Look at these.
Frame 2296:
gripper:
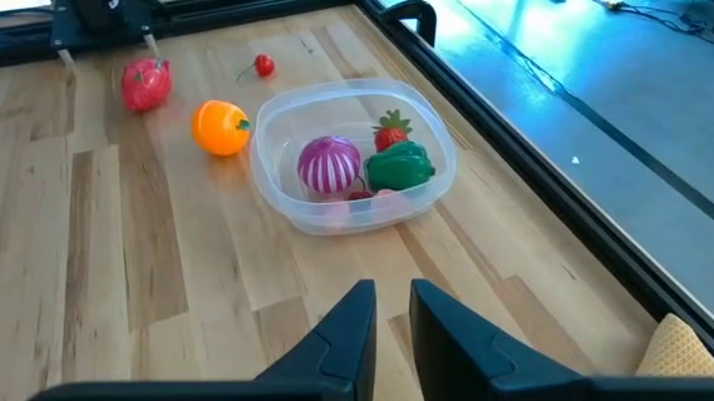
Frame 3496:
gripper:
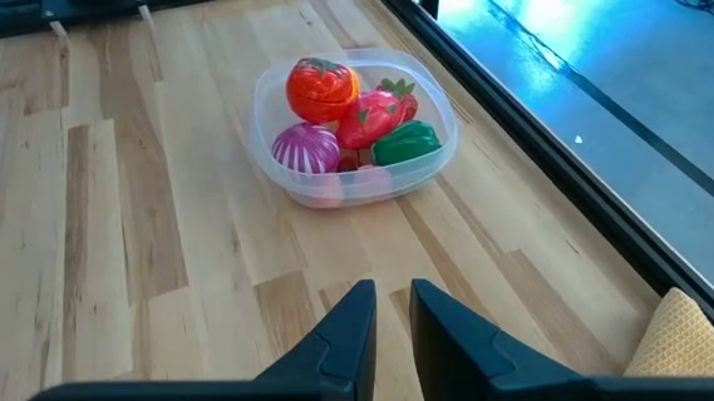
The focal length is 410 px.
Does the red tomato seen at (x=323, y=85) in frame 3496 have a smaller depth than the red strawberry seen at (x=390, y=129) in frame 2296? Yes.
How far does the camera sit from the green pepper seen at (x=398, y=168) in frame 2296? Around 34.8 centimetres.
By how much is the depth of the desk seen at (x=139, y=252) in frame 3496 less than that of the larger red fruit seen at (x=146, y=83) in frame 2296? 11.9 centimetres.
